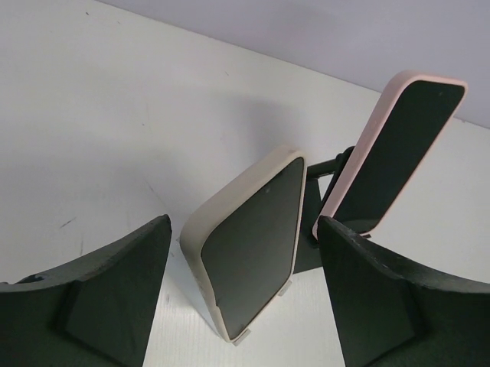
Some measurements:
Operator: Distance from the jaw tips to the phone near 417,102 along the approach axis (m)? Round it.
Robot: Approximately 0.09 m.
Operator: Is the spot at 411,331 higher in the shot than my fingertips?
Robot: No.
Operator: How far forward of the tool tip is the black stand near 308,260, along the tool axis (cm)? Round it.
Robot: Approximately 7 cm.
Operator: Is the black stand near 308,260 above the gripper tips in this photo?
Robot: No.
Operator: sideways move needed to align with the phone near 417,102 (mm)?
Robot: Right 113 mm.
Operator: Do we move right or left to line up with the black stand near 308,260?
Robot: Right.
